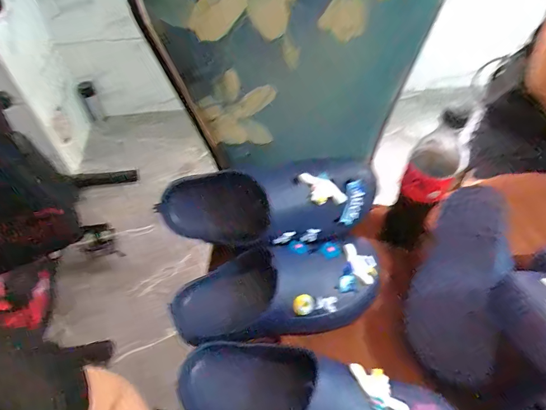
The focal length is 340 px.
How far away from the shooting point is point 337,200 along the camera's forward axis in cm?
45.2

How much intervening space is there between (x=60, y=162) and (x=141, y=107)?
572mm

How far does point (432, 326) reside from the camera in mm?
421

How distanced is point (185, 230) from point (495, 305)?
385 millimetres

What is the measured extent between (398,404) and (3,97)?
1.239m

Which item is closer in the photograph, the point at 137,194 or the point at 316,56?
the point at 316,56

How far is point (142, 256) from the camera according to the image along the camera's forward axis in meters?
1.226

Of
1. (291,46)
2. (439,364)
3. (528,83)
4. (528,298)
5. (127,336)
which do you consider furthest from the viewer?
(127,336)

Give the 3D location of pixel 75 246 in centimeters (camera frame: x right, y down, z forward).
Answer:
(-70.5, 14.9, 122.0)

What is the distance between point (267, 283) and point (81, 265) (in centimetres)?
102.9

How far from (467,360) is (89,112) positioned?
1.815 meters

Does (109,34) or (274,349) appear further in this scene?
(109,34)

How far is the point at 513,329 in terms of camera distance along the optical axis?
0.351 metres

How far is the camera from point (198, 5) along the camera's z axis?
0.377m

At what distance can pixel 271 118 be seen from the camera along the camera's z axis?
51.0 cm

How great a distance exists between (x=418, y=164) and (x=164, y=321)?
0.907 m

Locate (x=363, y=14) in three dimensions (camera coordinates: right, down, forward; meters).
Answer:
(0.122, -0.257, 0.463)

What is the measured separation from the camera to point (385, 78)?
0.545 meters

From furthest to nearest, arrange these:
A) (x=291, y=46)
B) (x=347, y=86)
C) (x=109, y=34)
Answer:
(x=109, y=34) > (x=347, y=86) > (x=291, y=46)

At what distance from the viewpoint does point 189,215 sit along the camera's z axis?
471 millimetres

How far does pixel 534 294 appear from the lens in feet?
1.094

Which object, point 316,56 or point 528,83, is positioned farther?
point 528,83

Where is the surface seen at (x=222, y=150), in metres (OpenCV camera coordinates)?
(-0.078, -0.085, 0.530)
